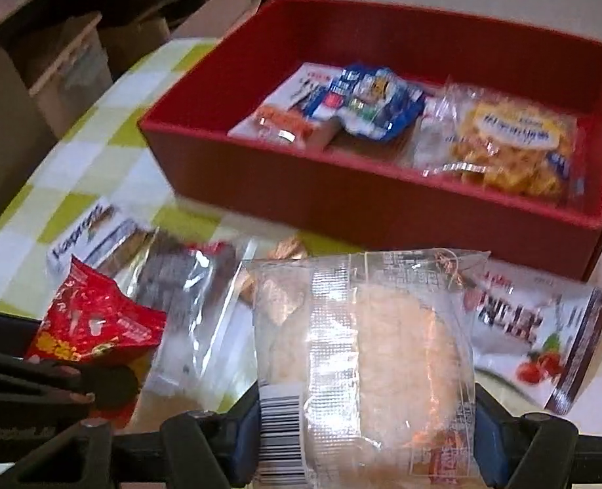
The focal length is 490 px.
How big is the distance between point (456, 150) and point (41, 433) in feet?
0.857

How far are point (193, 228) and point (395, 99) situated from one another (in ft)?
0.566

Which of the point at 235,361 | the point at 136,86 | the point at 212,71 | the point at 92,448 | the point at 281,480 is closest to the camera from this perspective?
the point at 92,448

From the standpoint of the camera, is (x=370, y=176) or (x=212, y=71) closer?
(x=370, y=176)

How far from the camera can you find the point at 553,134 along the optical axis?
0.882 ft

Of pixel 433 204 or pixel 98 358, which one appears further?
pixel 433 204

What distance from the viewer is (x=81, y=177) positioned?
0.401 meters

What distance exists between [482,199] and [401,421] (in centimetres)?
13.3

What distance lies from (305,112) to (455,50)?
12.8cm

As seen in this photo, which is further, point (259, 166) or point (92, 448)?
point (259, 166)

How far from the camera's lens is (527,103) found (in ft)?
1.133

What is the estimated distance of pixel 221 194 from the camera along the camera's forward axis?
0.324 meters

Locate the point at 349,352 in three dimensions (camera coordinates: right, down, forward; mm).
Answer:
(12, 27, 122)

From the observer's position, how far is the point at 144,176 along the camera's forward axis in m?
0.380

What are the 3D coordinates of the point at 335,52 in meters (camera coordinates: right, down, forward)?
(0.027, -0.169, 0.408)

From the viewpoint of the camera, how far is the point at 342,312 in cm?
12.9

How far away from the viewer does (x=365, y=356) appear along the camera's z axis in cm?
12.1

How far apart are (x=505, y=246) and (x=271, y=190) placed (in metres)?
0.139

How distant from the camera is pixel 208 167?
305 millimetres

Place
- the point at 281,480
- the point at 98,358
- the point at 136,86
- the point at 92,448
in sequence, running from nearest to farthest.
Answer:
the point at 92,448
the point at 281,480
the point at 98,358
the point at 136,86

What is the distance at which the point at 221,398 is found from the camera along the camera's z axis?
0.254 meters

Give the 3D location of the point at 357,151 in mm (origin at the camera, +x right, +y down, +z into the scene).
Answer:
(39, -65, 337)

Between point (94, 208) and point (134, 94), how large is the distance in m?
0.177
